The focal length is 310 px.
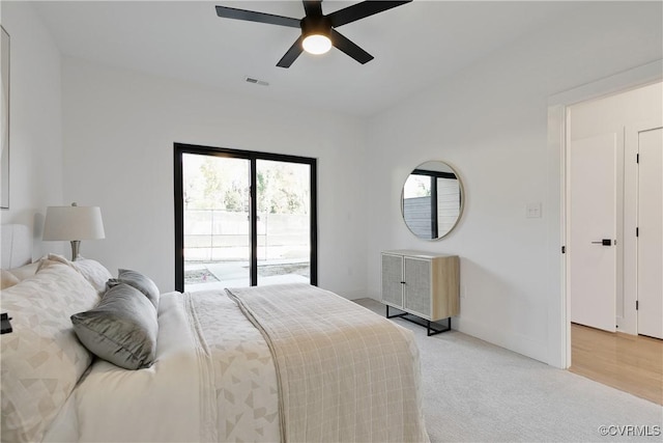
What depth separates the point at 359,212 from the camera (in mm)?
4754

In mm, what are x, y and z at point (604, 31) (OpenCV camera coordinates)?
(1950, -1354, 2201)

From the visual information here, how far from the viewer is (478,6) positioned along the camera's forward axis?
7.50ft

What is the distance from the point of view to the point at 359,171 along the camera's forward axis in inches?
187

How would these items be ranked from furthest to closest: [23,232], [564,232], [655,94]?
[655,94] → [564,232] → [23,232]

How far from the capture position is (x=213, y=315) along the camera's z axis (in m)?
1.78

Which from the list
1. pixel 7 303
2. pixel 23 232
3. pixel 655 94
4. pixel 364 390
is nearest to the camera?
pixel 7 303

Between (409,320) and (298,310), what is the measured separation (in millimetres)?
2207

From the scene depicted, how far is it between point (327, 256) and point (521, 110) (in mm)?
2893

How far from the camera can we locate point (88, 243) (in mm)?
3068

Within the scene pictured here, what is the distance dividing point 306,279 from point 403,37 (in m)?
3.15

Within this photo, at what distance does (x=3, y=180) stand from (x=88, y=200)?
56.4 inches

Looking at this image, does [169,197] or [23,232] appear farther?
[169,197]

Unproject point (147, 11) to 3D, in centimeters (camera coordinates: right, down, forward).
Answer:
(-138, -157, 231)

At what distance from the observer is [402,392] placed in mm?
1465

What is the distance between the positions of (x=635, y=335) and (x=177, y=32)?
5150 millimetres

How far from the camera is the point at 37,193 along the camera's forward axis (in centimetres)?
235

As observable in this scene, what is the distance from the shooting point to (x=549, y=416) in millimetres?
1840

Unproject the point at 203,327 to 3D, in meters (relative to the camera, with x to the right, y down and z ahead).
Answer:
(-0.66, 0.55, 1.59)

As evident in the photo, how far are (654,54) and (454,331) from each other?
271cm

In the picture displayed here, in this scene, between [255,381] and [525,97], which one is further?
[525,97]

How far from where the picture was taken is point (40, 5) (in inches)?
88.3

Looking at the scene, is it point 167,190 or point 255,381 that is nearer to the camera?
point 255,381
